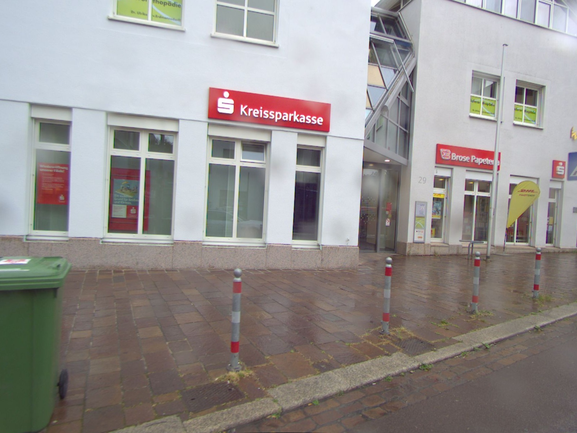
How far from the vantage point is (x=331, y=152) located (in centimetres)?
872

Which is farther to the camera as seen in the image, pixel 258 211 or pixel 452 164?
pixel 452 164

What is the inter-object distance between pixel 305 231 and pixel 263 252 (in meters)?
1.35

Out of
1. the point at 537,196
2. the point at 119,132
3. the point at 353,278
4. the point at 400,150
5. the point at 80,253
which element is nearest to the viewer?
the point at 80,253

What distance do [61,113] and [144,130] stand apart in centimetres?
161

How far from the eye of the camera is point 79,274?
7372 millimetres

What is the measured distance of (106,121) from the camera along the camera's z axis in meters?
7.71

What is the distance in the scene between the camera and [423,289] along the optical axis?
12437 millimetres

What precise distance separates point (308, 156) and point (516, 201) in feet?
29.0

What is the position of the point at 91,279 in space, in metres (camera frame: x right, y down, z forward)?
(-4.21, 1.29, 7.53)

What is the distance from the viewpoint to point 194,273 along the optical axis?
26.2 ft

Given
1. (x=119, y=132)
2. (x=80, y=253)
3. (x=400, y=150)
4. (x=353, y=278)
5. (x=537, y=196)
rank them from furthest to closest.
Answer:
(x=537, y=196)
(x=400, y=150)
(x=353, y=278)
(x=119, y=132)
(x=80, y=253)

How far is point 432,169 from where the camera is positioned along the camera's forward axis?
1265 cm

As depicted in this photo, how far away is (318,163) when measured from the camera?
29.2 ft

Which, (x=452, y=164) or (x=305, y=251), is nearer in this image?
(x=305, y=251)

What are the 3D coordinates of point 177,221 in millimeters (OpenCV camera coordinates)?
(-2486, 103, 7909)

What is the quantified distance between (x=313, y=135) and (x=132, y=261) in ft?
16.4

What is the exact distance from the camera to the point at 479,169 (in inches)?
526

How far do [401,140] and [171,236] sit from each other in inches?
337

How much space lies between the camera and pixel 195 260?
314 inches

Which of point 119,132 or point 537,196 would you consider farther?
point 537,196

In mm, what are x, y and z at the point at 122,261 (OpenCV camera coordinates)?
(-3576, 931, 7603)

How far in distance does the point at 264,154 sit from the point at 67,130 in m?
4.19
